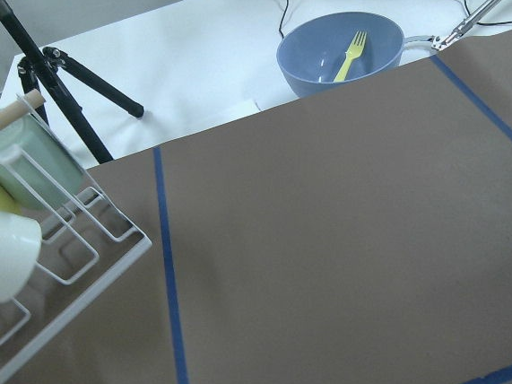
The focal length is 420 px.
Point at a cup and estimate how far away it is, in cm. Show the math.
Location: (21, 233)
Edges: (21, 216), (21, 289)
Size in the image = 289 - 216 = 73 px
True size ~ 6.4 cm
Depth = focal length * true size / size in the image = 420 * 6.4 / 73 = 36.8 cm
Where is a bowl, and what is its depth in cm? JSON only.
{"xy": [311, 50], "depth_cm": 70.5}
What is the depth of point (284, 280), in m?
0.402
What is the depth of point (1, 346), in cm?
41.7
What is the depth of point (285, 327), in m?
0.373
